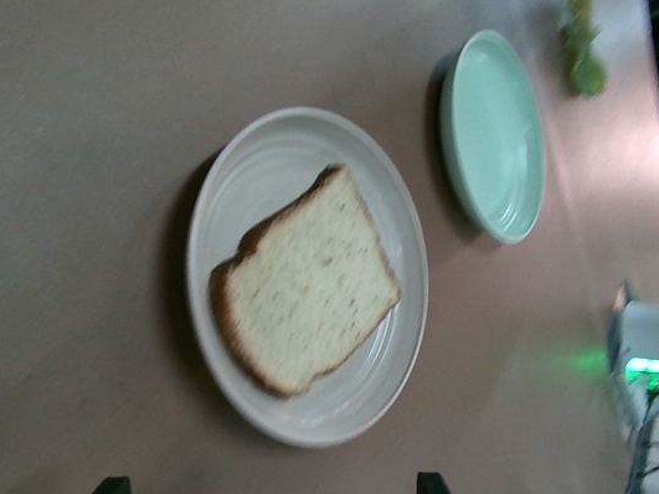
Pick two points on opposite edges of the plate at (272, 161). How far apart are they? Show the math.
Real size ≈ 19.9 cm
Edge pixels: (294, 108), (320, 446)
Size in the image = √((320 − 294)² + (446 − 108)²) = 339 px
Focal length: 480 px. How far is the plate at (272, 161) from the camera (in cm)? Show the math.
Distance from the camera = focal length × real size ÷ size in the image = 480 × 19.9 ÷ 339 = 28.2 cm
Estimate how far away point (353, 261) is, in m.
0.31
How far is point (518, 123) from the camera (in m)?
0.54
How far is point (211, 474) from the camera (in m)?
0.26
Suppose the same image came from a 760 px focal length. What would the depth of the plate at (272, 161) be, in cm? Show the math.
Distance from the camera = focal length × real size ÷ size in the image = 760 × 19.9 ÷ 339 = 44.6 cm
